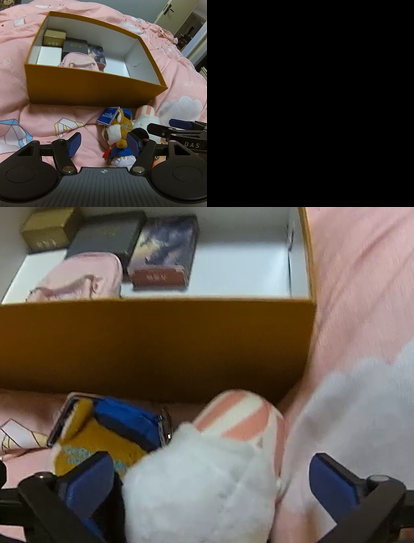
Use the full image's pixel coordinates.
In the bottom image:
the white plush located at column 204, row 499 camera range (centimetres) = 16.2
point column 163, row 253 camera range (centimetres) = 33.1
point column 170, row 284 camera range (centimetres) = 33.6
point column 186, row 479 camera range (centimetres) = 16.8
